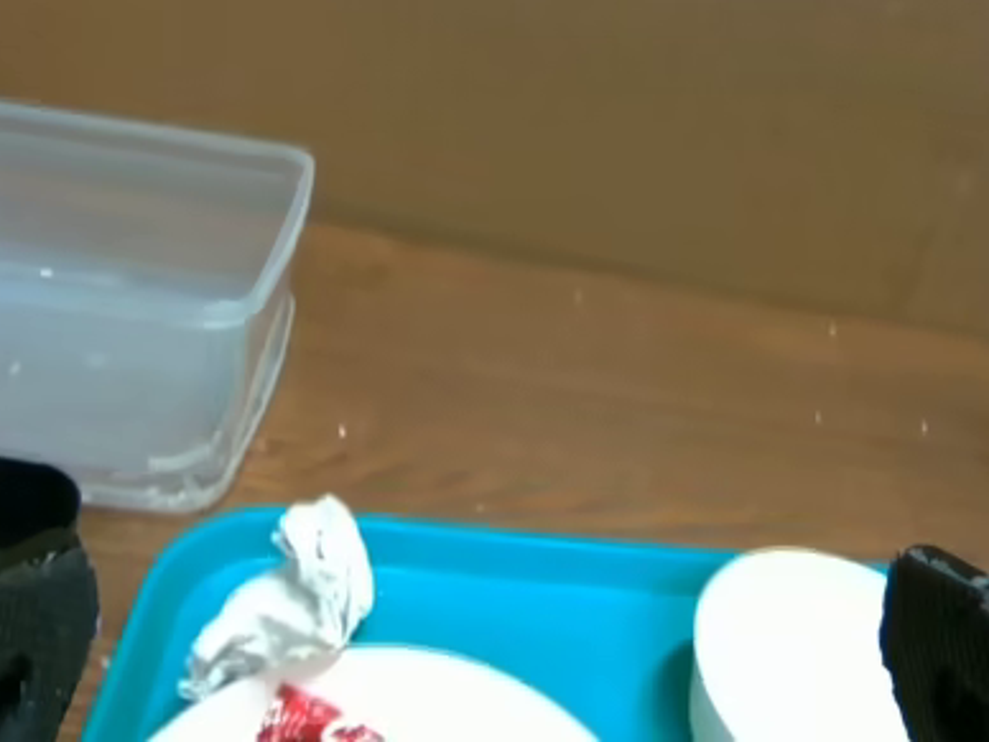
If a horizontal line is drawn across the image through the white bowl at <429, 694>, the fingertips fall above it.
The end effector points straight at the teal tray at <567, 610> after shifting 3 centimetres to the right and 21 centimetres down.
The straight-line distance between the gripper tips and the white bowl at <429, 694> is 23 centimetres.
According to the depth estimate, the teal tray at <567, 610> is 35 centimetres from the camera.
